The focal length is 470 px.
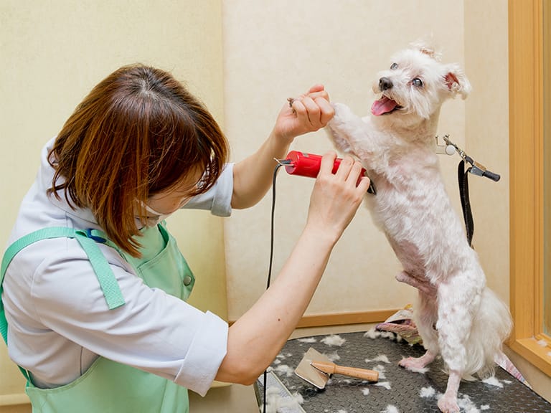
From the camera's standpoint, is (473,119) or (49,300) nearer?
(49,300)

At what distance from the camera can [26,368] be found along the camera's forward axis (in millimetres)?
782

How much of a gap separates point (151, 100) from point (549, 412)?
3.51 feet

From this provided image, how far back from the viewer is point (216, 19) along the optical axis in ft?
4.55

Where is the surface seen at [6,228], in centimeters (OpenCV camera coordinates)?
(-78, 6, 136)

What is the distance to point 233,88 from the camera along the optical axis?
1.48 metres

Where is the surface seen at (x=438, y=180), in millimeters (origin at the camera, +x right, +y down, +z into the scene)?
(365, -59, 1049)

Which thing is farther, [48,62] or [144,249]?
[48,62]

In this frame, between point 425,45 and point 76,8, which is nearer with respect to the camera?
point 425,45

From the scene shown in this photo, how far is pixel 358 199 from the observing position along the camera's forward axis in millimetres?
819

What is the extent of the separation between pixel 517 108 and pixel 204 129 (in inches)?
40.2

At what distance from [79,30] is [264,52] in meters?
0.55

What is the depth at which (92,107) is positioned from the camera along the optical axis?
69 cm

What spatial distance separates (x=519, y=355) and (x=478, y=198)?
20.0 inches

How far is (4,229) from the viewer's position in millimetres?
1356

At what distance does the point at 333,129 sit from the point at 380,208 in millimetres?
207

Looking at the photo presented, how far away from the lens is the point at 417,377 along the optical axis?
118 cm

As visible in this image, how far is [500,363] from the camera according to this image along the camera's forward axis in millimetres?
1277

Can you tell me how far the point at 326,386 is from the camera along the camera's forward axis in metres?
1.15

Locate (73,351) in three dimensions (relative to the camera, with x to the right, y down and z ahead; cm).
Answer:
(-33, 24, 76)

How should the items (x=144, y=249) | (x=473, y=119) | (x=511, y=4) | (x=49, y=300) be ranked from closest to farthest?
(x=49, y=300) → (x=144, y=249) → (x=511, y=4) → (x=473, y=119)

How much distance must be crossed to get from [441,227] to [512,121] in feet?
1.72

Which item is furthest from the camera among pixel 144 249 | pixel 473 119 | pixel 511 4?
pixel 473 119
